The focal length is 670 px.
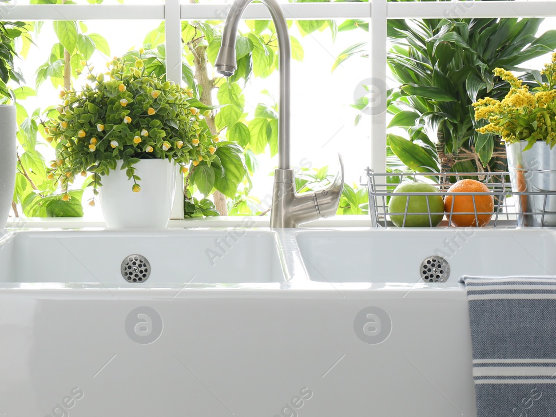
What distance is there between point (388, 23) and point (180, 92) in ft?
3.87

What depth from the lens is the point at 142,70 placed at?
1.37 m

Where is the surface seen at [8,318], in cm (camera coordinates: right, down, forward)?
(-30, 12, 74)

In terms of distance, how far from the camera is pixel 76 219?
5.10 feet

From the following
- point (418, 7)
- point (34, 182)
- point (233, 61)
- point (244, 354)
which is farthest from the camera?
point (34, 182)

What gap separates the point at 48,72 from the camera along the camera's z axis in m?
2.03

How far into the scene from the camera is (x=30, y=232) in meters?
1.19

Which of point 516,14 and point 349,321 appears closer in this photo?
point 349,321

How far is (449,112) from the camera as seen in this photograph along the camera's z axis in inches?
87.6

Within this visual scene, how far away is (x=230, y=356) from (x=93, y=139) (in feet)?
2.22

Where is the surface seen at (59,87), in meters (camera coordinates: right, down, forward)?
(-0.70, -0.39, 2.14)

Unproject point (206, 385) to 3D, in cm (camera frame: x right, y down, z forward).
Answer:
(-8, 20, 74)

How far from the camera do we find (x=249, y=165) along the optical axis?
2.15 metres

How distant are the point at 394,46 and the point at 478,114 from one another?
1113 millimetres

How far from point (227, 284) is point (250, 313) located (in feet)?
0.17

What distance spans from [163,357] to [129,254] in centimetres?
51

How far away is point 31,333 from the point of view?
2.41 ft

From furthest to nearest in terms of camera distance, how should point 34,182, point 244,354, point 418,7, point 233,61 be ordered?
point 34,182 > point 418,7 > point 233,61 > point 244,354

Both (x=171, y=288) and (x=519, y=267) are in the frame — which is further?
(x=519, y=267)

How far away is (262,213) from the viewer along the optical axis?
198 cm

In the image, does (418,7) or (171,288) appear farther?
(418,7)

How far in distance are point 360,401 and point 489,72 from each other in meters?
1.59

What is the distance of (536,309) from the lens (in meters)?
0.75
